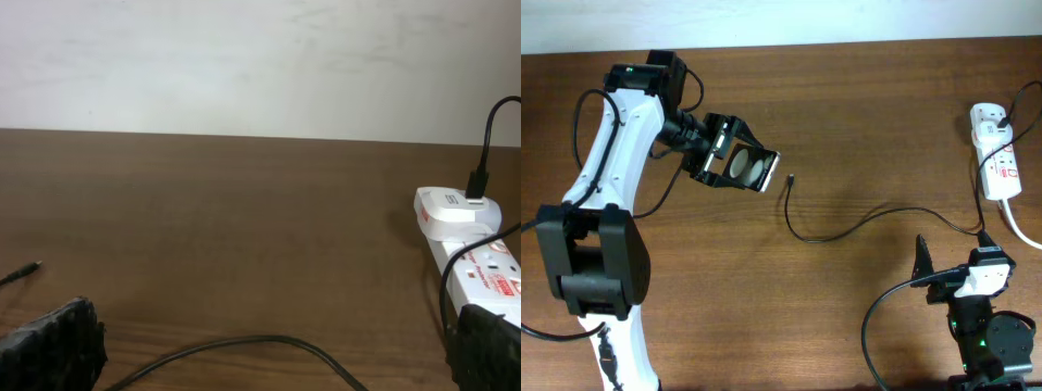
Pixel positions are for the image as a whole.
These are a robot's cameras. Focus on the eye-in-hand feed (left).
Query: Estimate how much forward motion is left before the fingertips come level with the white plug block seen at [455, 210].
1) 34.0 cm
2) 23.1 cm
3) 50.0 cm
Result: 2)
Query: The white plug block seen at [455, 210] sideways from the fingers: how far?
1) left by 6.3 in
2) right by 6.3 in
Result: 2)
